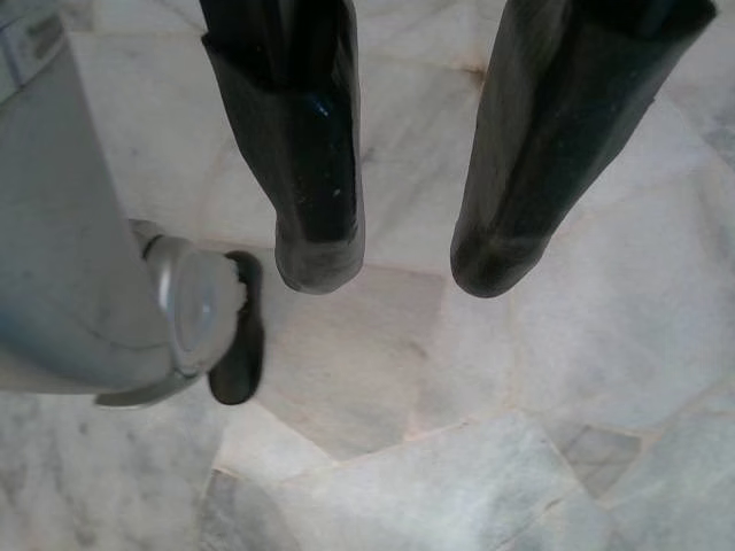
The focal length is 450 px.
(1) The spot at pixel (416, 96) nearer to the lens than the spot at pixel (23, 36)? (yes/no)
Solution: no
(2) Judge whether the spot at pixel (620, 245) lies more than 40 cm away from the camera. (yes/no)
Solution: yes
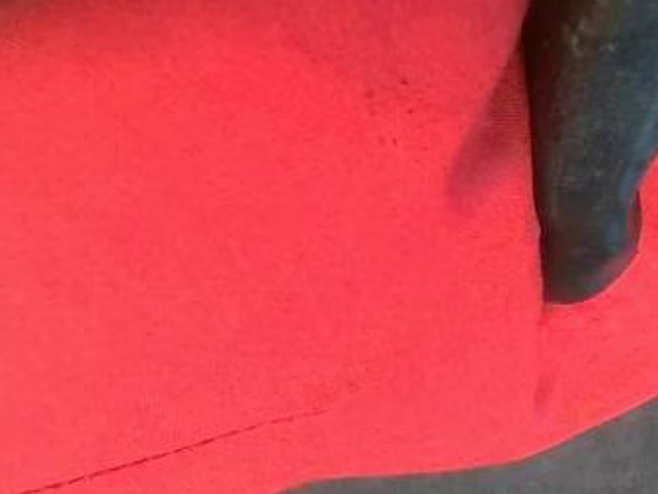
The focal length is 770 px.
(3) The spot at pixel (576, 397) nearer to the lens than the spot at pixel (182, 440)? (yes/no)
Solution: no
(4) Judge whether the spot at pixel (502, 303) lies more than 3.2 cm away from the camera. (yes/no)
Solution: yes
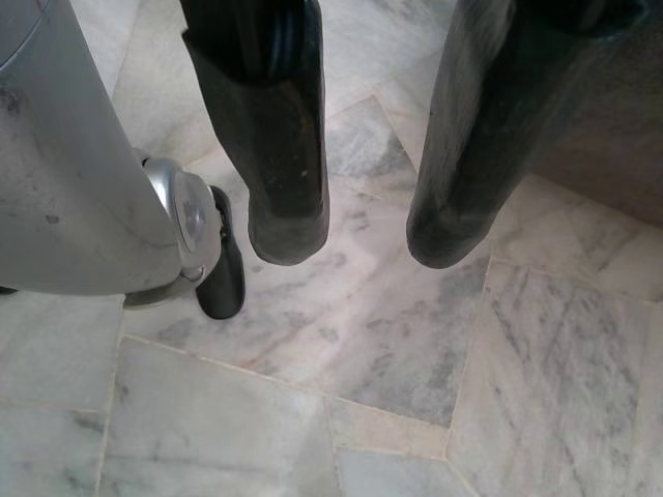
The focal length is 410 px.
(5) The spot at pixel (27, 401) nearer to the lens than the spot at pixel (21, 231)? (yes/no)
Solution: no
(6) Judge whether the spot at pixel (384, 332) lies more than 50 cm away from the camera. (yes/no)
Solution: yes
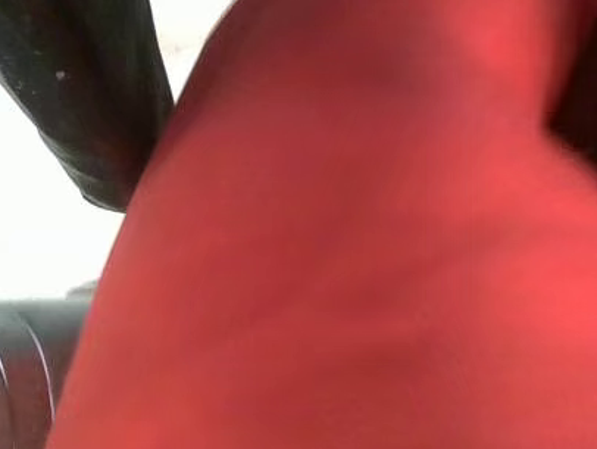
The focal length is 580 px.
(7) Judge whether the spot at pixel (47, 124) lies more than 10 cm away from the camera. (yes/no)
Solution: no
